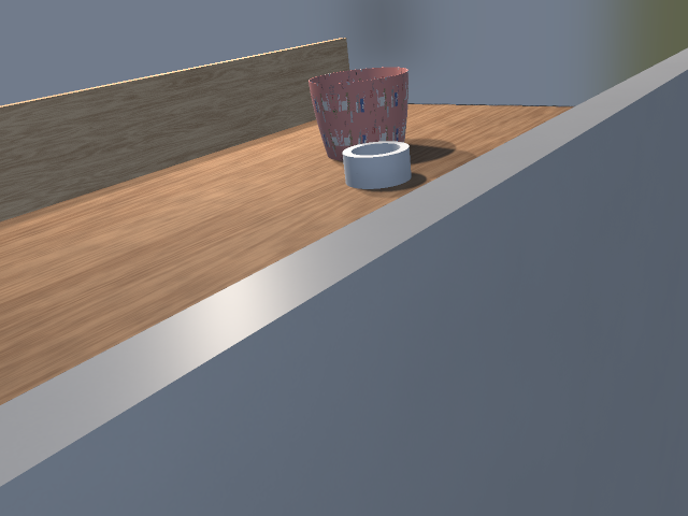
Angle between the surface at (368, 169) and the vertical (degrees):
0
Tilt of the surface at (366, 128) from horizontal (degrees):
81
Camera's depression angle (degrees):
22
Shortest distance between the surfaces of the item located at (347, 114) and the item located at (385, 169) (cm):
7.1
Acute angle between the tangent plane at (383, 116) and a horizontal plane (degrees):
82
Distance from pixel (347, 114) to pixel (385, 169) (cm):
18.7
